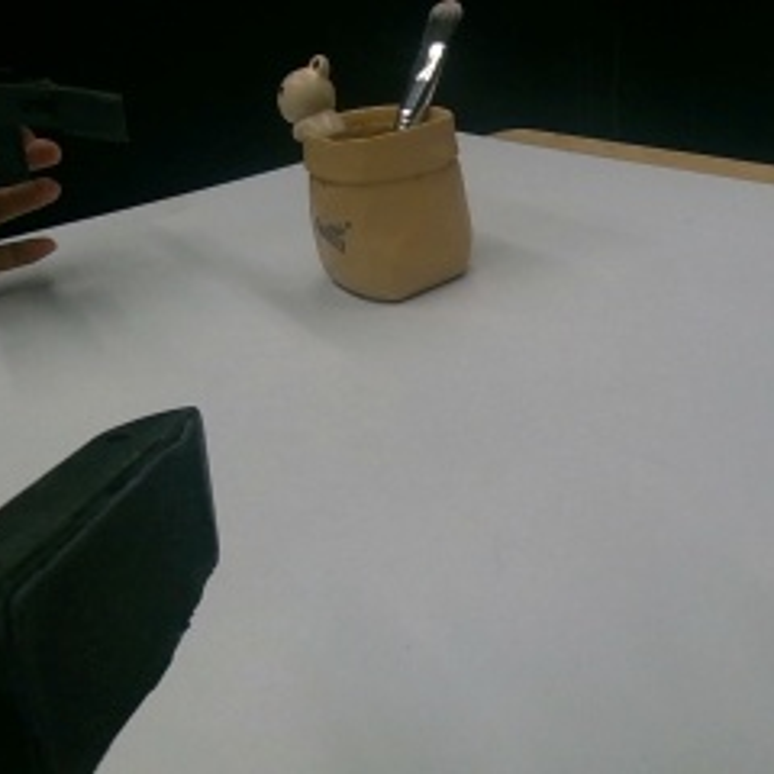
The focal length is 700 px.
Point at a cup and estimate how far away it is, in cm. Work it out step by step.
Location: (385, 185)
Endpoints: (311, 216), (463, 191)
Apparent size = √((463 - 311)² + (216 - 191)²) = 154 px
Physical size ≈ 7.4 cm
Depth = focal length · physical size / apparent size = 700 · 7.4 / 154 = 33.6 cm
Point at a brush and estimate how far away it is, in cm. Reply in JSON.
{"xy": [433, 43], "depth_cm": 33.2}
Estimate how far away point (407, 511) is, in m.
0.20
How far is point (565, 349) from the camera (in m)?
0.28
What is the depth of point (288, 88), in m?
0.32
